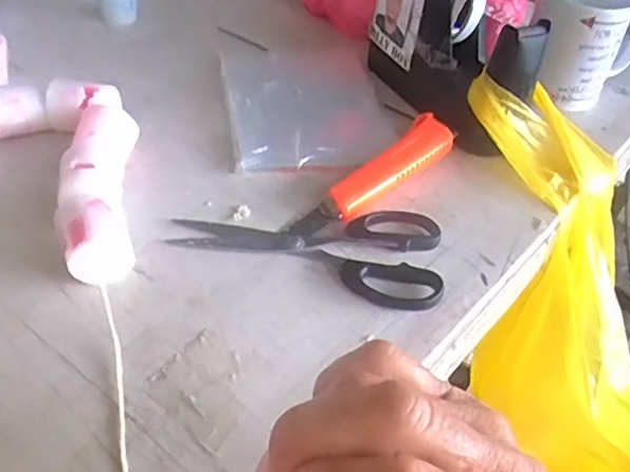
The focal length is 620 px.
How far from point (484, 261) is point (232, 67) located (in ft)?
0.99

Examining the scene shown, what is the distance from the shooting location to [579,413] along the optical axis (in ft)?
1.41

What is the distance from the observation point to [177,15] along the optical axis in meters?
0.65

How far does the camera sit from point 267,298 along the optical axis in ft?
1.20

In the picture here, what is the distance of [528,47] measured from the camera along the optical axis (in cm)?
44.0

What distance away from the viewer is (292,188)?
43.8 centimetres

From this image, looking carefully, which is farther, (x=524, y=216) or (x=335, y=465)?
(x=524, y=216)

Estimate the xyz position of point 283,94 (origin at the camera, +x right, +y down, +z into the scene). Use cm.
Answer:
(-2.7, -12.2, 53.5)

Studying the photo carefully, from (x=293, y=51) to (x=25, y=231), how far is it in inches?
12.62

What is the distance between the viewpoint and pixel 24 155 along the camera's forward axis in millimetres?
458

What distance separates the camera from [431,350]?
34.9 cm

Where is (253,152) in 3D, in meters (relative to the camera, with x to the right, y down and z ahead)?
(-0.045, -0.061, 0.457)

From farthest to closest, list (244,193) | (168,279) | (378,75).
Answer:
(378,75)
(244,193)
(168,279)

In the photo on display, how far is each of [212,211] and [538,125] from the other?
25.8 centimetres

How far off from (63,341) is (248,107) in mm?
258

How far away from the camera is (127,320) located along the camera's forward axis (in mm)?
348

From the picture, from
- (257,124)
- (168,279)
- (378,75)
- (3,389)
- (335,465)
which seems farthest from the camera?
(378,75)

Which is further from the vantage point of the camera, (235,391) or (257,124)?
(257,124)

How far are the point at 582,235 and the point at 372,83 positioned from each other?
0.770 ft

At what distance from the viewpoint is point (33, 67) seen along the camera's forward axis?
1.823 feet

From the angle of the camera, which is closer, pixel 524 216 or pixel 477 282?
pixel 477 282

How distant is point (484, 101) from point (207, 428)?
12.19 inches

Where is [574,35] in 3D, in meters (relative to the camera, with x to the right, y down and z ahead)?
(0.214, -0.166, 0.498)
